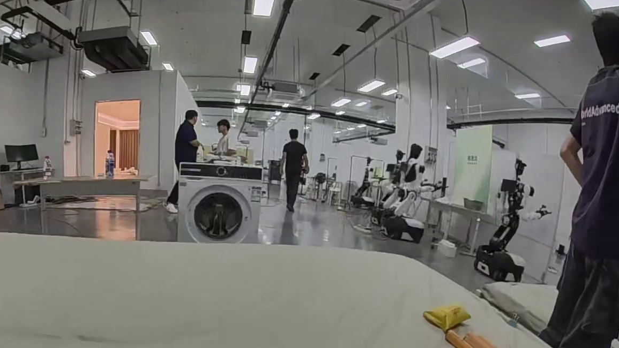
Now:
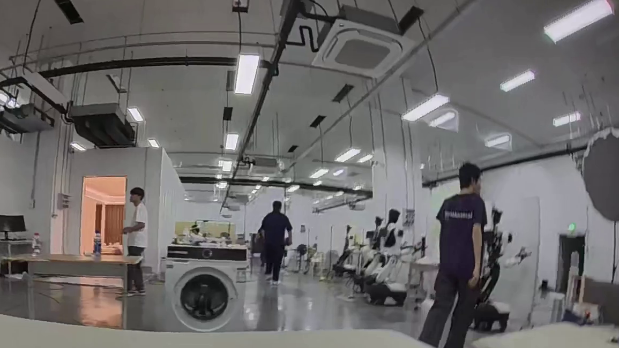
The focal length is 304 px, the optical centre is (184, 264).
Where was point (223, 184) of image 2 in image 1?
[241, 109]
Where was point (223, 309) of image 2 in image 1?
[237, 228]
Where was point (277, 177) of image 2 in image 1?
[298, 104]
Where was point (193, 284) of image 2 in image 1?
[207, 203]
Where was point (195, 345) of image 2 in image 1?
[205, 254]
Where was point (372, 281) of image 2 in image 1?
[389, 214]
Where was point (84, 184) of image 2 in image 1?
[96, 110]
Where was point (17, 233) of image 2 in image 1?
[30, 162]
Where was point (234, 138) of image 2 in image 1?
[253, 62]
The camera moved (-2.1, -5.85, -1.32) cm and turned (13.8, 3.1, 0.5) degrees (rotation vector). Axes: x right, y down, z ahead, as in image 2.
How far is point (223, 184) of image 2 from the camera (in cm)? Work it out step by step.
Same point in image 1: (241, 109)
Lens distortion: too large to triangulate
Estimated depth ≈ 822.8 cm
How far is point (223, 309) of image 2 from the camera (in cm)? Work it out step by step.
Same point in image 1: (237, 228)
Lens distortion: small
Corrected for the turn = (237, 228) rotated by (-13.8, -3.1, -0.5) degrees = (220, 301)
Disparity in y = 301 − 309 = -8 px, too small to triangulate
Estimated depth ≈ 221.3 cm
